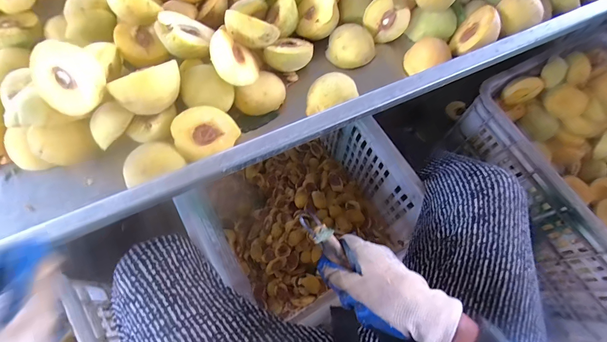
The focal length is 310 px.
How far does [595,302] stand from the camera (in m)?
0.546

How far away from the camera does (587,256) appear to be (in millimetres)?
525

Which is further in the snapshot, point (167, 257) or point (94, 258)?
point (94, 258)

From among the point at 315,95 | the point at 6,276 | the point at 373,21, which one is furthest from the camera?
the point at 373,21

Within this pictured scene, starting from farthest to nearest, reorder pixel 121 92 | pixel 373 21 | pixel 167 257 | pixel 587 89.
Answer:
pixel 587 89 > pixel 373 21 > pixel 167 257 > pixel 121 92

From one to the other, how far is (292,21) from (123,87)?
0.232m

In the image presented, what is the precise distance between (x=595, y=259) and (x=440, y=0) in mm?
490

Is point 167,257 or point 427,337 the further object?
point 167,257

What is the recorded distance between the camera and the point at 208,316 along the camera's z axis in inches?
13.33

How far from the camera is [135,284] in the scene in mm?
332

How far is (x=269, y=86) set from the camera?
1.278ft

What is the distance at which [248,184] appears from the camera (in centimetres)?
74.6

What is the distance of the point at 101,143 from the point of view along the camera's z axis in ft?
1.154

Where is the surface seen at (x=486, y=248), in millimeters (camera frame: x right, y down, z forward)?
(212, 90, 358)

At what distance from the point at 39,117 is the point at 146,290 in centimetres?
21.2

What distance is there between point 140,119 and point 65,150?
0.289ft

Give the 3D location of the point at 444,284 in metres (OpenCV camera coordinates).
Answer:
(0.168, 0.135, 0.368)

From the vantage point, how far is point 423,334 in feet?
0.911

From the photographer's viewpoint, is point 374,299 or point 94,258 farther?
point 94,258

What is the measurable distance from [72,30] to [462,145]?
720mm

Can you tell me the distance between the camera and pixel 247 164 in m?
0.324

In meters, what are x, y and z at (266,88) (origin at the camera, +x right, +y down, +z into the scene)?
(-0.047, -0.103, 0.387)

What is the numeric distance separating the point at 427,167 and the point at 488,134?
0.194 meters
